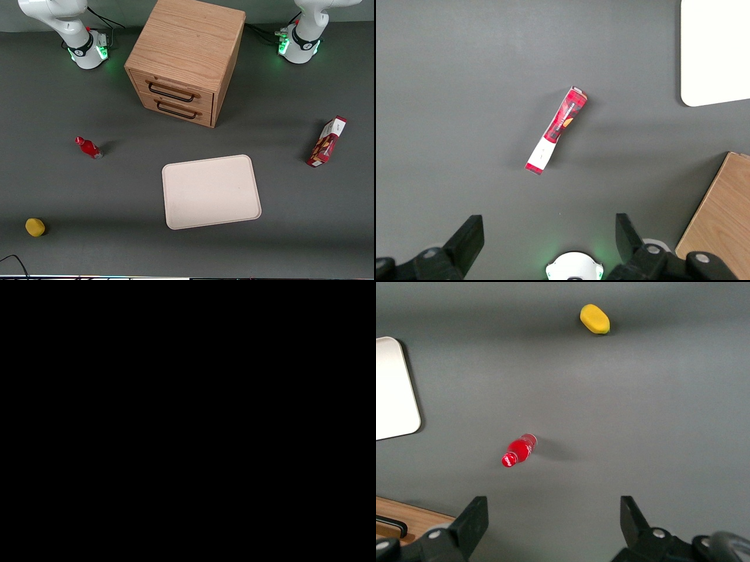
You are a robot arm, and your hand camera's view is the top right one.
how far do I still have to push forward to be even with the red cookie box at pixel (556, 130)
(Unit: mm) Roughly 358 mm
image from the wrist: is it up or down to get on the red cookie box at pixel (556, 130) Up
